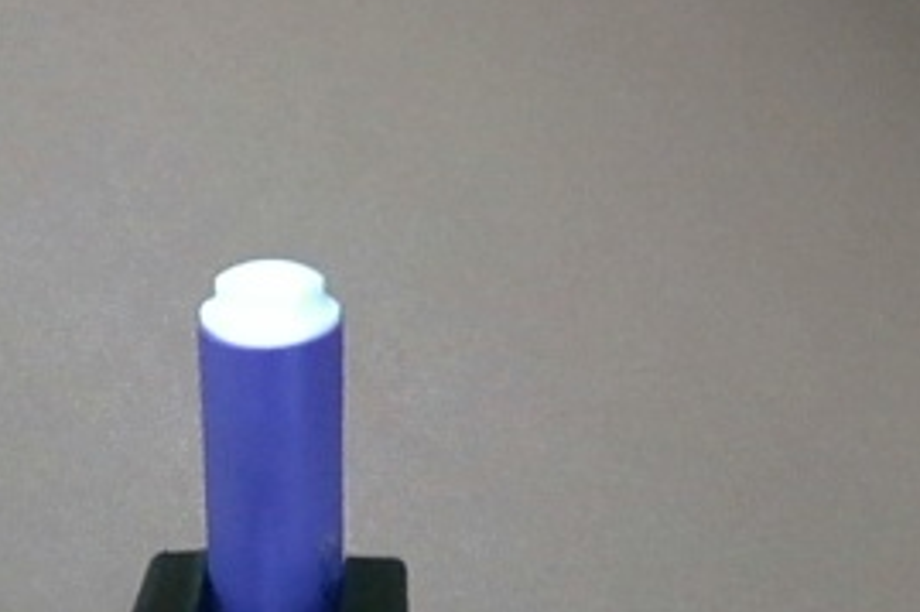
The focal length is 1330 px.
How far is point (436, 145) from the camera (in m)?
0.324
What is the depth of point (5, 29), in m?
0.332
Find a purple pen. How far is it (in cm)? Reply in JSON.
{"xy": [265, 470], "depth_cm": 13.9}
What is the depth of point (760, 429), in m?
0.298
